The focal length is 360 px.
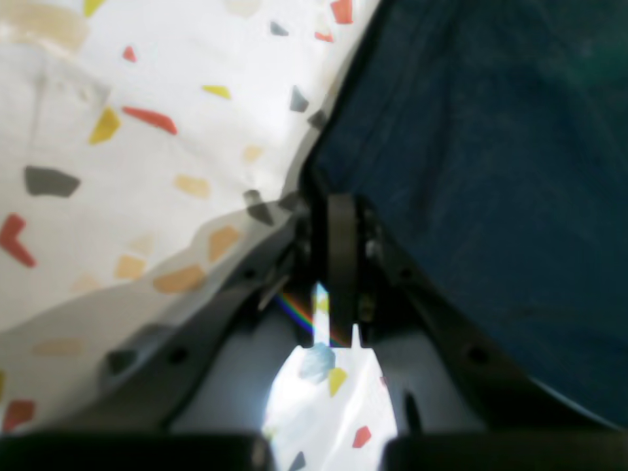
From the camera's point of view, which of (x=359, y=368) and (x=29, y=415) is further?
(x=359, y=368)

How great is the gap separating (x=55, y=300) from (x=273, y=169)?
0.220 feet

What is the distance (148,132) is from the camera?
0.099m

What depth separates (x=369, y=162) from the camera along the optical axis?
0.397 feet

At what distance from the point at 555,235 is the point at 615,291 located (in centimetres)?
5.7

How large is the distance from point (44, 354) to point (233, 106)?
0.082 metres

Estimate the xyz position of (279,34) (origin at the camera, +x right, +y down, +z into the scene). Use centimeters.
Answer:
(-1.1, -6.4, 11.4)

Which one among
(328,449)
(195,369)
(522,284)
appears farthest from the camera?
(522,284)

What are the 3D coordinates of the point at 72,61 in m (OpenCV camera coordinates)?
(-0.060, -0.043, 0.091)

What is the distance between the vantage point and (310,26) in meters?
0.119

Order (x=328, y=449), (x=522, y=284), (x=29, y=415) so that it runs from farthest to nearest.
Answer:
(x=522, y=284)
(x=328, y=449)
(x=29, y=415)

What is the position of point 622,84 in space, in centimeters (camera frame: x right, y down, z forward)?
(16.8, -8.2, 18.4)

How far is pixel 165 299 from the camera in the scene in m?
0.101

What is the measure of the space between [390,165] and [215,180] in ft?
0.194

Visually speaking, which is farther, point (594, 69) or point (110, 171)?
point (594, 69)

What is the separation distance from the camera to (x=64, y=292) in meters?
0.091

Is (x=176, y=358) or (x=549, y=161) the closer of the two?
(x=176, y=358)

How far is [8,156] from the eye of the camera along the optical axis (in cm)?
8.6

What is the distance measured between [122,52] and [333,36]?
0.066 m

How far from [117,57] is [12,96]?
25 mm

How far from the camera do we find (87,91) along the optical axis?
0.093m

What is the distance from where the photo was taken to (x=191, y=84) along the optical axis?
103 millimetres

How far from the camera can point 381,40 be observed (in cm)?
12.6
